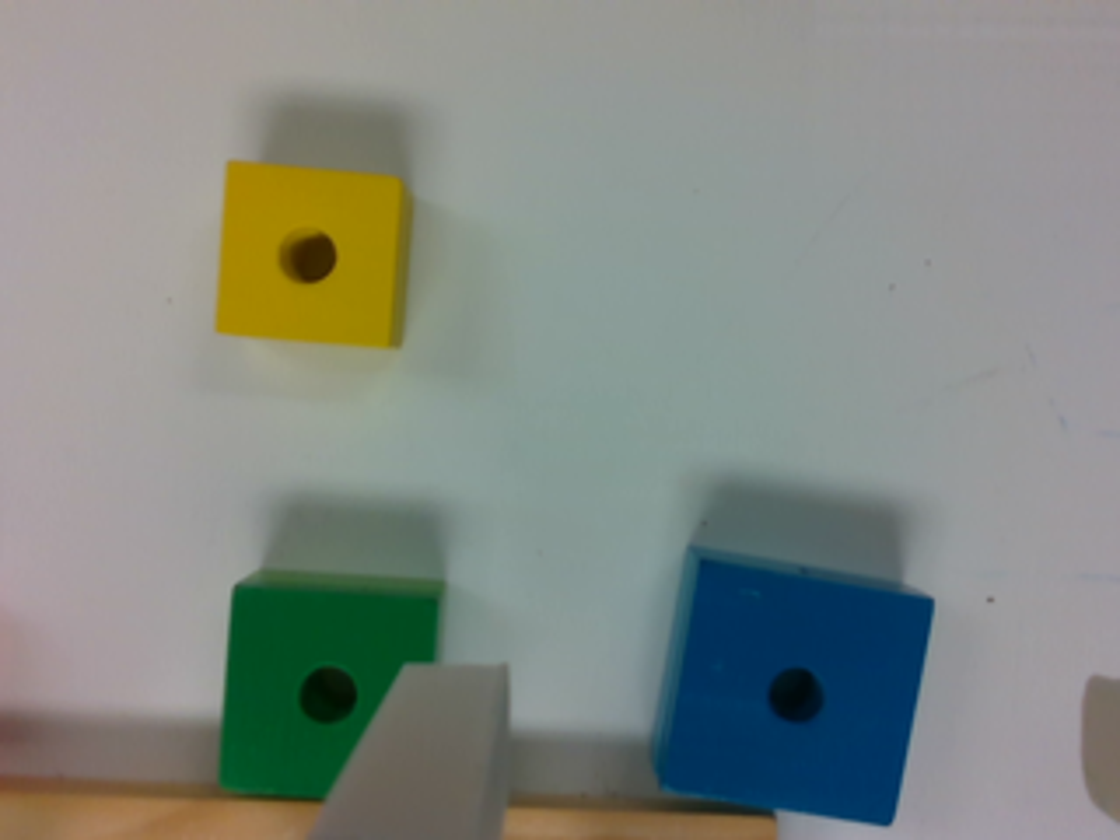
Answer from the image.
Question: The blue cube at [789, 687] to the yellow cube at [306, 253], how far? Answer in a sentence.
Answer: The blue cube at [789, 687] and the yellow cube at [306, 253] sit about 19.8 centimeters from each other.

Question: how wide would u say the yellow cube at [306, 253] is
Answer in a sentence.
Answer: The span of the yellow cube at [306, 253] from edge to edge is 5.2 centimeters.

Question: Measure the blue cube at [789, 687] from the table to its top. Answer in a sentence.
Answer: The blue cube at [789, 687] stands 3.0 centimeters high.

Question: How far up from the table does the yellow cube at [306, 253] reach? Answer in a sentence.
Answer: The yellow cube at [306, 253] rises 2.9 centimeters from the table.

